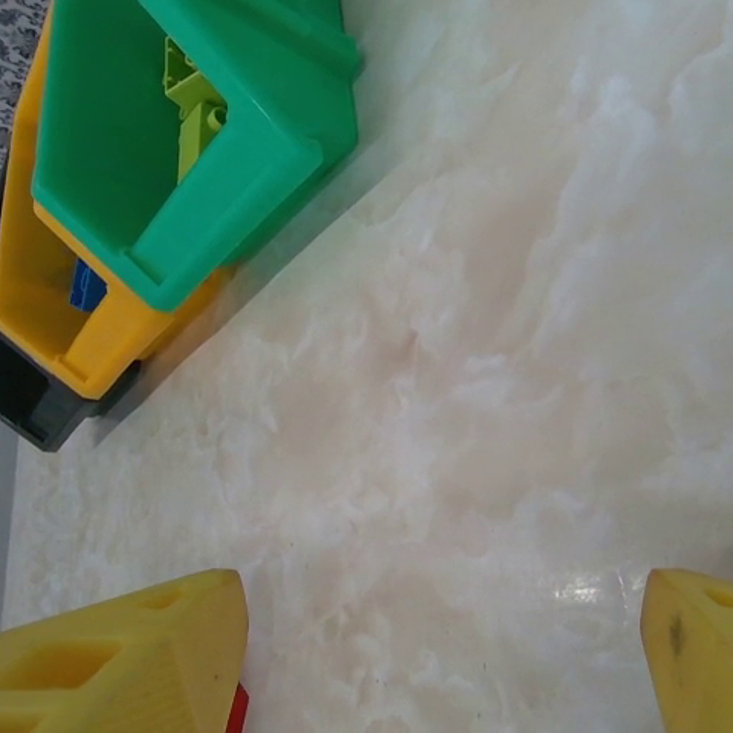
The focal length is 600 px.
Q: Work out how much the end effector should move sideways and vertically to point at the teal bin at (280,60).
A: left: 0.051 m, up: 0.079 m
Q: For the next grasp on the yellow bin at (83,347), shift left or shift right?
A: left
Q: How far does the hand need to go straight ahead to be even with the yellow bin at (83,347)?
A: 0.215 m
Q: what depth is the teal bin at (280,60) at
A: 0.189 m
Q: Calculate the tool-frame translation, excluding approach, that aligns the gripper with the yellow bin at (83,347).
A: left: 0.185 m, down: 0.050 m
